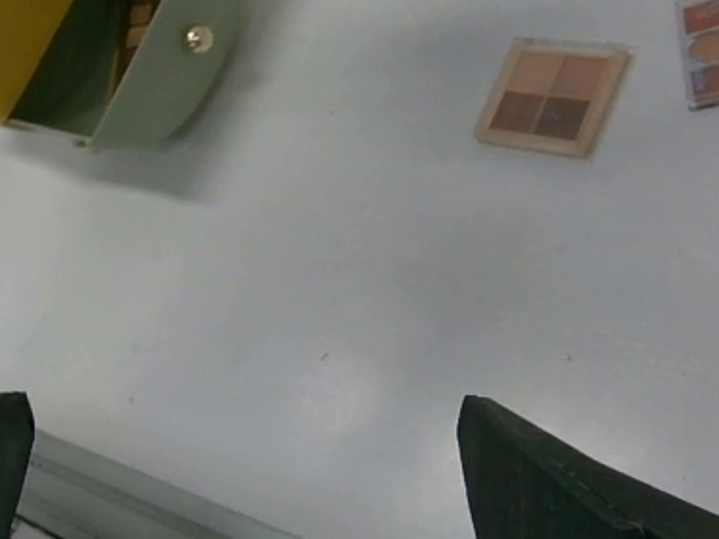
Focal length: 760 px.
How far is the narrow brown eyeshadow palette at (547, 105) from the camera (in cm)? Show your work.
Physical size ~ 6.8 cm
Edge pixels: (531, 148), (572, 44)
Size in the image = sqrt((572 - 531)**2 + (148 - 44)**2) = 112 px
Depth = focal length * physical size / size in the image = 760 * 6.8 / 112 = 46.1 cm
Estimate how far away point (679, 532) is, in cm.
8.1
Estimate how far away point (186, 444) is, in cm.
51.2
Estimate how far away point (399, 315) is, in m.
0.451
